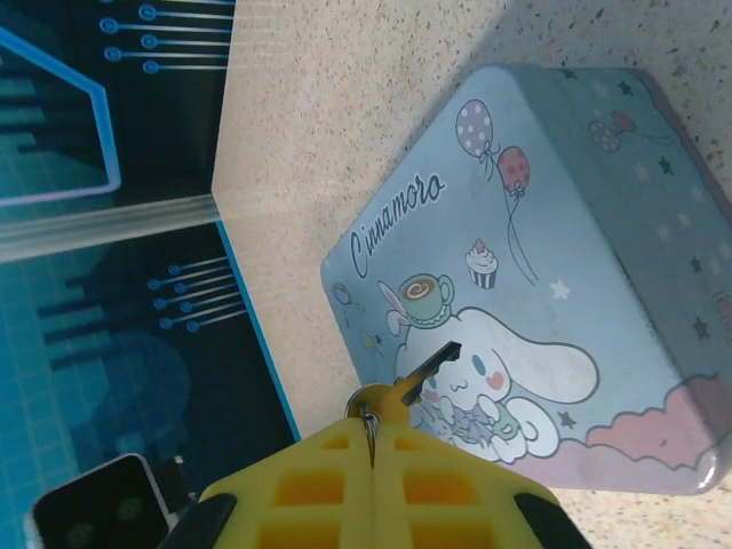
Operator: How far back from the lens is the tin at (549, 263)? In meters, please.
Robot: 0.13 meters
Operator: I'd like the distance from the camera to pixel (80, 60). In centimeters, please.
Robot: 50 centimeters
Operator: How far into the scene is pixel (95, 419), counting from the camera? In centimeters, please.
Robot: 66 centimeters
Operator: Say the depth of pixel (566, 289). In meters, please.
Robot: 0.12 meters
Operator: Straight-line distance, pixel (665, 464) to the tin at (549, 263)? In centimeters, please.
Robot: 6 centimeters
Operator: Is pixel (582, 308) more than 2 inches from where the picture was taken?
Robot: yes
